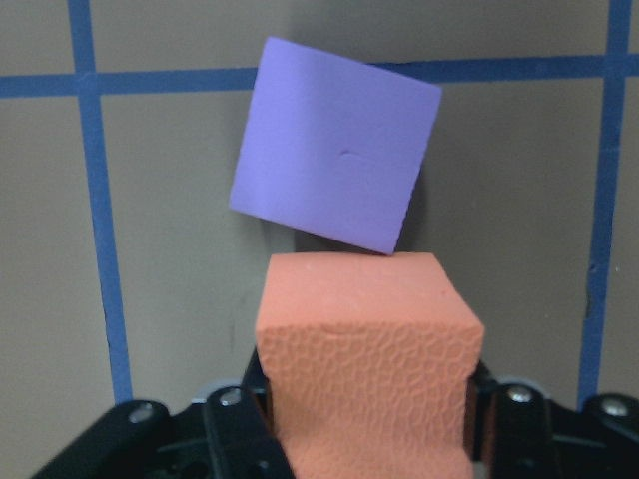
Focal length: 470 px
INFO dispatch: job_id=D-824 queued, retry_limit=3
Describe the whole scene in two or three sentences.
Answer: A black gripper at the bottom of the view has an orange block between its jaws. Just beyond it, a purple block sits at an angle on a greyish surface. Blue lines cross the surface.
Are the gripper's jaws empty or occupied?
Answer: Occupied
Please tell me the depth of the purple block @ column 335, row 159 as seen from the camera. (Unit: centimeters) Leave out the unit.
Answer: 15.5
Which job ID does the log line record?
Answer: The log line records job ID D-824.
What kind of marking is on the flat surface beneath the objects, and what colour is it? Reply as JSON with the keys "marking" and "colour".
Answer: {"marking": "grid lines", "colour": "blue"}
